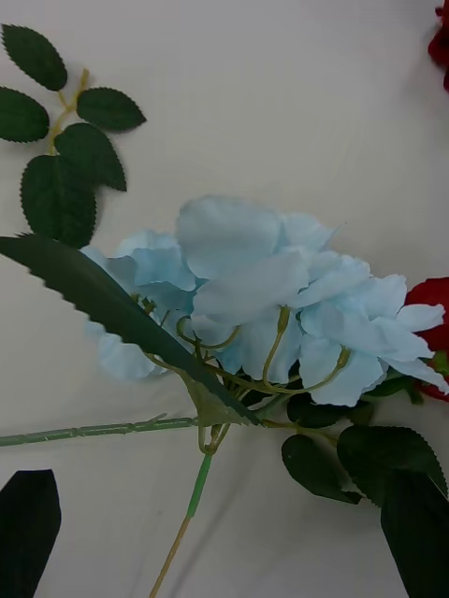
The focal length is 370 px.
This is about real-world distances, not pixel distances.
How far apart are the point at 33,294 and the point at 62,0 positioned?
0.721 feet

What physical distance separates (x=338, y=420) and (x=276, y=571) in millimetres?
92

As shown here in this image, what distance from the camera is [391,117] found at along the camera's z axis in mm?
255

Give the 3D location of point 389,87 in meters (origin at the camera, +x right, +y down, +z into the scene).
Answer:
(0.119, -0.152, 0.259)

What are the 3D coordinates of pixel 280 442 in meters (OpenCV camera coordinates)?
(0.034, 0.085, 0.217)

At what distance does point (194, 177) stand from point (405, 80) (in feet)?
0.553

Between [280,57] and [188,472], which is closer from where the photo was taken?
[188,472]

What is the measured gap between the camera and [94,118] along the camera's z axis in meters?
0.244

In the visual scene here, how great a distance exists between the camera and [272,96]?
0.256 meters

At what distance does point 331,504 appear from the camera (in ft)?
0.696

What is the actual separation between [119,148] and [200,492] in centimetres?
22.6

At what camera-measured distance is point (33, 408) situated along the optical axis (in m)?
0.218

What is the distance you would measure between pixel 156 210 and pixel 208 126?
0.230 ft

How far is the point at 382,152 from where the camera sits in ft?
0.820

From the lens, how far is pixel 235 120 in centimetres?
25.2

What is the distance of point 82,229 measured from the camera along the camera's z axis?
0.763 feet

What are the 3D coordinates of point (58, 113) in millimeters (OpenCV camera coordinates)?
(-112, -127, 247)

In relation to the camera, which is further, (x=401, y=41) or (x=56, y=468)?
(x=401, y=41)

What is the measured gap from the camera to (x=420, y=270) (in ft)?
0.774

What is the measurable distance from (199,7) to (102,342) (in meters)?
0.252

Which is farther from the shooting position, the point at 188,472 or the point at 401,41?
the point at 401,41
